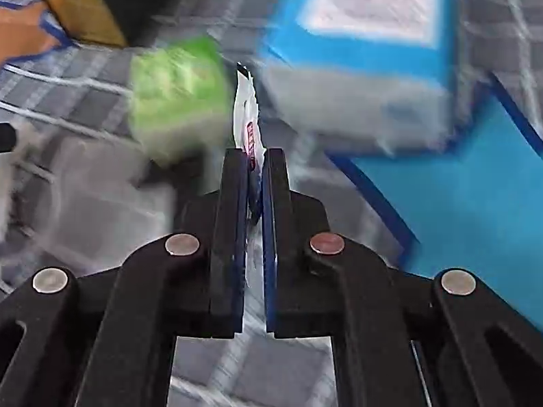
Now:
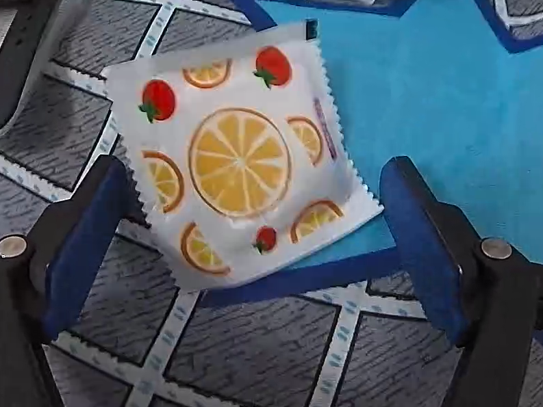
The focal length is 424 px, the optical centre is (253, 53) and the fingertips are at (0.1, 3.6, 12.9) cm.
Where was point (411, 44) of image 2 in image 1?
[469, 176]
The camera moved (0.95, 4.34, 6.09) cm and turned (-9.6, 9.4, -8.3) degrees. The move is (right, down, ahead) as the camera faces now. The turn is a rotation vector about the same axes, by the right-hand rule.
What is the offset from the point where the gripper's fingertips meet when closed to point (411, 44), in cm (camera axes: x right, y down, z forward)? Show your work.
Match in image 1: (469, 176)
Lens distortion: too large to triangulate
Estimated depth ~ 14.3 cm
Right of the camera ~ 5.6 cm
Down from the camera ~ -0.3 cm
Offset = (right, down, depth) - fingertips = (5.6, -0.3, 14.3) - (0.1, 3.6, 12.9) = (5.5, -3.9, 1.4) cm
Between the fingers? no
